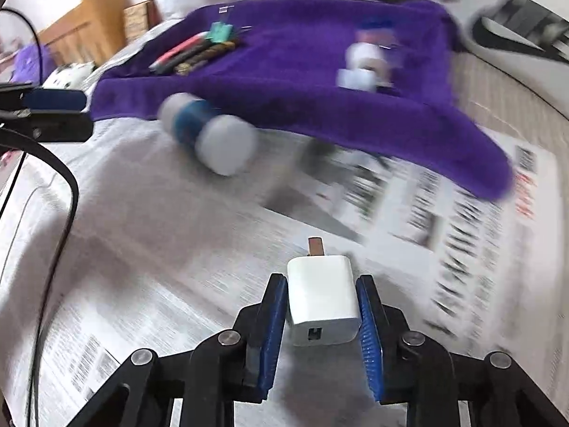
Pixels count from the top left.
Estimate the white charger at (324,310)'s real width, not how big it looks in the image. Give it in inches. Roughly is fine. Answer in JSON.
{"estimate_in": 1}

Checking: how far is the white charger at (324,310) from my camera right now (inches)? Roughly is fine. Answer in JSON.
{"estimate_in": 4}

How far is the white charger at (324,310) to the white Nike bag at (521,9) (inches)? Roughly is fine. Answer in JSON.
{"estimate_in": 12}

